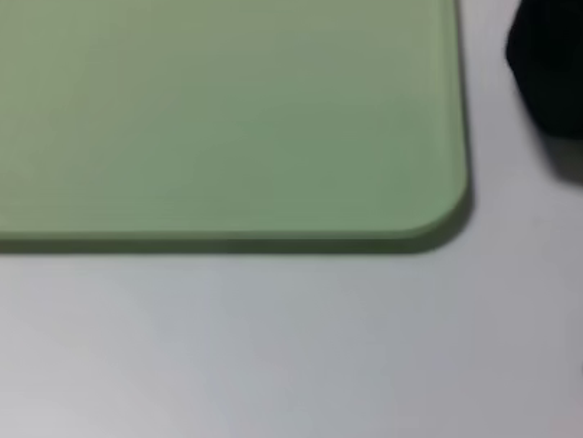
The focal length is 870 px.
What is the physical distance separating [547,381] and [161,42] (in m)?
0.27

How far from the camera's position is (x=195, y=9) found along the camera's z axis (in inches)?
19.53

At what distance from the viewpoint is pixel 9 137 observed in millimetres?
453

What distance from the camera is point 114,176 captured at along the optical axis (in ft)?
1.43

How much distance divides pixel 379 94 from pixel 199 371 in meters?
0.17

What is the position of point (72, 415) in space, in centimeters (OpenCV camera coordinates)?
(-9.3, 8.4, 37.1)

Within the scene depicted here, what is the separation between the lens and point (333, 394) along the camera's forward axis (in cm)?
37.0

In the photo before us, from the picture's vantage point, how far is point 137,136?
1.475 ft

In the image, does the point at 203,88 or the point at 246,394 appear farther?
the point at 203,88

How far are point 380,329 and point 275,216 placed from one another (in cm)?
7.6

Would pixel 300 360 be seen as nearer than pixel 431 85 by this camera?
Yes

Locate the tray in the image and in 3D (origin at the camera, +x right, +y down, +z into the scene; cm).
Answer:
(200,66), at (-4.9, -8.1, 47.3)

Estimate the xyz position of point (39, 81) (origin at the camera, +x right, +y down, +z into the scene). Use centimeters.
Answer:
(-13.5, -7.4, 47.3)

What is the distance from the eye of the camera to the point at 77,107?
0.46m

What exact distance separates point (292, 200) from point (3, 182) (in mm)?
146

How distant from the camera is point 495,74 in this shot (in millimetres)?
461

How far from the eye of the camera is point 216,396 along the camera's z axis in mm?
372
